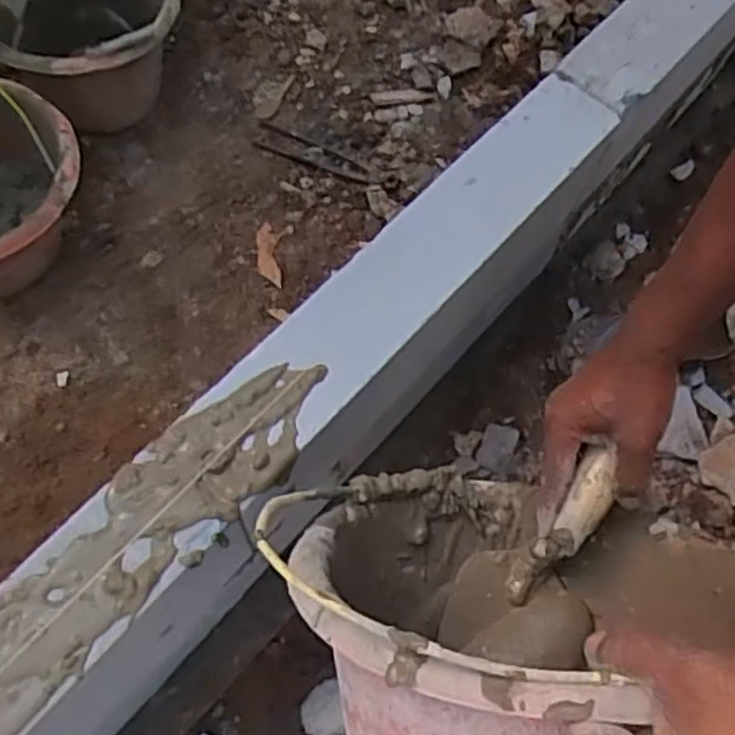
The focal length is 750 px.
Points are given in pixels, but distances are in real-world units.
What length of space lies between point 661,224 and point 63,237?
1024mm

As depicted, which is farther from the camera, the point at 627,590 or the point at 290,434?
the point at 290,434

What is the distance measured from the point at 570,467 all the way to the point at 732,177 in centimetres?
21.7

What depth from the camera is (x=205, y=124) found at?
4.495 feet

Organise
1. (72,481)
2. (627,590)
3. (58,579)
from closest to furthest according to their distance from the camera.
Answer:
1. (627,590)
2. (58,579)
3. (72,481)

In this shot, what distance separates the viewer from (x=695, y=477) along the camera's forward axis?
1.059 meters

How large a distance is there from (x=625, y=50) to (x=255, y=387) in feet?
1.993

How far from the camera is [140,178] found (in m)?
1.260

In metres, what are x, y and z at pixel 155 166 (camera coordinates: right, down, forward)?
(-0.375, -0.356, 1.335)

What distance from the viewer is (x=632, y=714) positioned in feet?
1.075

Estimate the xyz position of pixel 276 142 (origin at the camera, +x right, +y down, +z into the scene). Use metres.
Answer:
(-0.162, -0.403, 1.345)

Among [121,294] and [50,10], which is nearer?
[121,294]

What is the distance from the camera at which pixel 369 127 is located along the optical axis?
4.530 feet

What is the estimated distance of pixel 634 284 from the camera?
4.142ft

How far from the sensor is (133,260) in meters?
1.212

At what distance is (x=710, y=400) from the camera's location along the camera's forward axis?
1110 millimetres

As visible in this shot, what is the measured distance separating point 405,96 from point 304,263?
1.330 ft

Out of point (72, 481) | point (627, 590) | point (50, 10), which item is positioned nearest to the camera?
point (627, 590)

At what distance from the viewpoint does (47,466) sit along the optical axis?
3.479 feet

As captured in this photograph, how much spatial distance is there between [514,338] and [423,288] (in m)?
0.475

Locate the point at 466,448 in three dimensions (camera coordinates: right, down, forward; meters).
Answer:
(0.151, 0.124, 1.145)

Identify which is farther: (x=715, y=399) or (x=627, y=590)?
(x=715, y=399)

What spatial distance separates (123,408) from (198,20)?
0.802 meters
